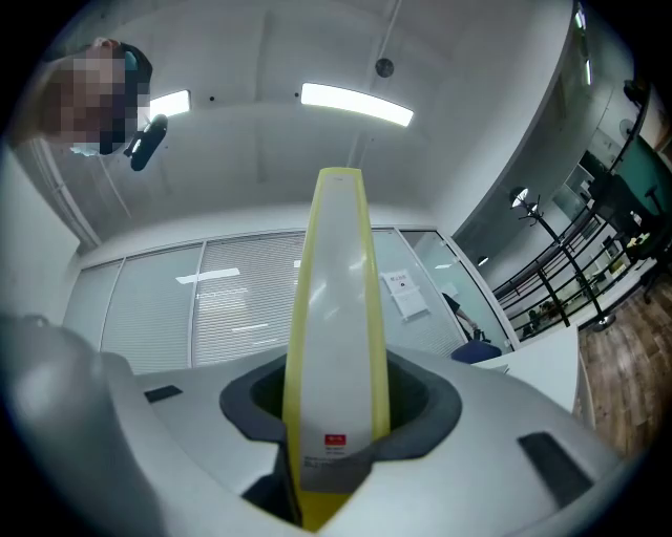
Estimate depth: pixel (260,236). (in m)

Looks like 1.433m.

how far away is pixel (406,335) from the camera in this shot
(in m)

It's about 1.155m away.

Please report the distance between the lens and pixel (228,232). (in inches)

I'd estimate 54.4in.

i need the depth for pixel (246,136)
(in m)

The depth is 1.453m.

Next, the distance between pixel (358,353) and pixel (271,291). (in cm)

120.9cm or so.

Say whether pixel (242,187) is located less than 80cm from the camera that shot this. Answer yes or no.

no

